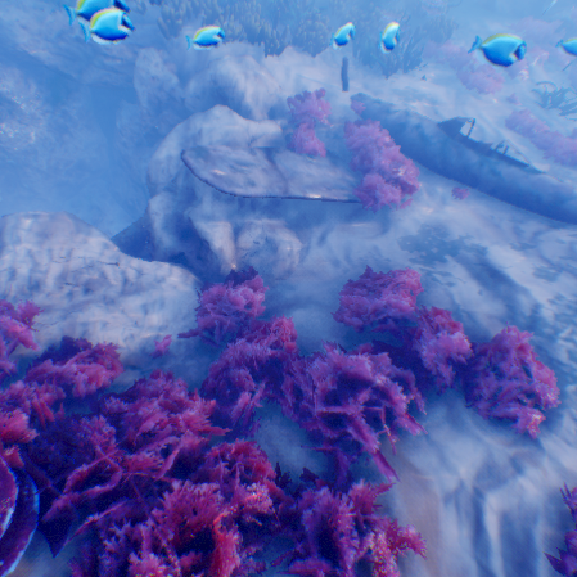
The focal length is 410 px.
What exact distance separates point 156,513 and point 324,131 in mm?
9815

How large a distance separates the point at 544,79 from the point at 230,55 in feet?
38.9

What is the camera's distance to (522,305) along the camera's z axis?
22.0 ft

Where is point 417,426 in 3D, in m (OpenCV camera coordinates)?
(1.52, 1.63, 5.13)

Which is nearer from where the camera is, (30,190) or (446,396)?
(446,396)

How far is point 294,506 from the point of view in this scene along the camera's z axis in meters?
4.36

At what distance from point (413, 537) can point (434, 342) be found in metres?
2.30

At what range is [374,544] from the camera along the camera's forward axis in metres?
4.20

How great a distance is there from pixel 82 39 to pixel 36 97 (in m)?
2.42

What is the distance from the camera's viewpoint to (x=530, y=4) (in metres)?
17.1

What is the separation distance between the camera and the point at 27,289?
23.7 feet

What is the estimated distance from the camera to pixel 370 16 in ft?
47.8

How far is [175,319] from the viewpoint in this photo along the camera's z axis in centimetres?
706

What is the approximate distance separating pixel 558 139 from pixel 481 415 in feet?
31.7

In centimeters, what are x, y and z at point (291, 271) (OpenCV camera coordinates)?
(3, -35, 812)

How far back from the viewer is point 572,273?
7203 mm

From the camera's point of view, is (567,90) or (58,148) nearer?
(58,148)

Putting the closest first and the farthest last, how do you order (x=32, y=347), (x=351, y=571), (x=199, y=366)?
(x=351, y=571) → (x=32, y=347) → (x=199, y=366)

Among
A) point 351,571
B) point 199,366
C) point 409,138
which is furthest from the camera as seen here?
point 409,138

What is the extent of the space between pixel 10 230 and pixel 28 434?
5.19 m

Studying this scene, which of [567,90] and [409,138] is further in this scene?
[567,90]

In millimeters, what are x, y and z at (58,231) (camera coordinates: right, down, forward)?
(-4582, -1138, 7896)

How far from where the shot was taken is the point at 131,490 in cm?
400
